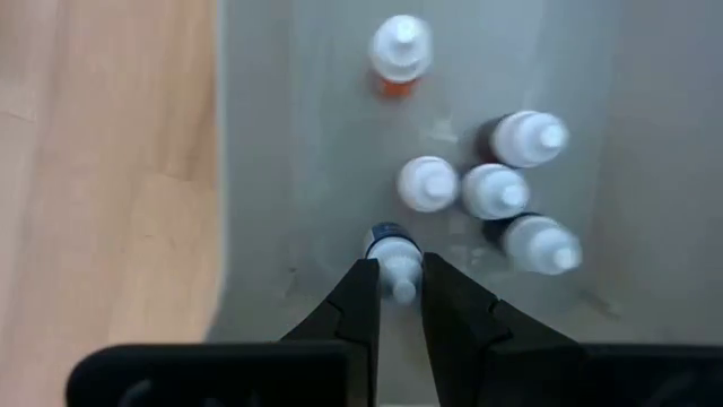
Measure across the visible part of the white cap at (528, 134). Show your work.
Real size ~ 1.7 cm
Edge pixels: (521, 112), (538, 164)
Size in pixels = sqrt((538 - 521)**2 + (164 - 112)**2) = 55 px
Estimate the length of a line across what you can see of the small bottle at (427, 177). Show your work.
Real size ~ 1.7 cm
Edge pixels: (427, 156), (427, 211)
Size in pixels = 211 - 156 = 55 px
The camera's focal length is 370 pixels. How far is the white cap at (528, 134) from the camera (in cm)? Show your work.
Depth = focal length * real size / size in pixels = 370 * 1.7 / 55 = 11.4 cm
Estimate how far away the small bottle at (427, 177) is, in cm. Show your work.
Depth = focal length * real size / size in pixels = 370 * 1.7 / 55 = 11.4 cm
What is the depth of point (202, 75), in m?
0.145
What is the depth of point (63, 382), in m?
0.162
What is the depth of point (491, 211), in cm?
11.6
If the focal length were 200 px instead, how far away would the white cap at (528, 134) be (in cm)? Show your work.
Depth = focal length * real size / size in pixels = 200 * 1.7 / 55 = 6.2 cm
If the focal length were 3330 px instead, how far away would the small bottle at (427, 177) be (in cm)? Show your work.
Depth = focal length * real size / size in pixels = 3330 * 1.7 / 55 = 102.9 cm
